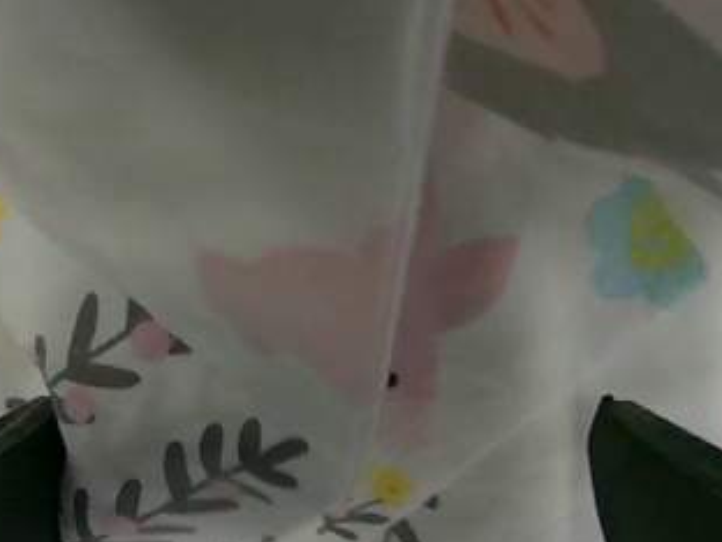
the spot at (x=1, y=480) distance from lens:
115 mm
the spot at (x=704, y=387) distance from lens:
161 mm
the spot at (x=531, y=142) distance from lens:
155 mm
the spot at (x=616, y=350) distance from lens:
160 mm
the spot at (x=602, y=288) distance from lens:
159 mm
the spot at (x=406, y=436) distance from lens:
163 mm
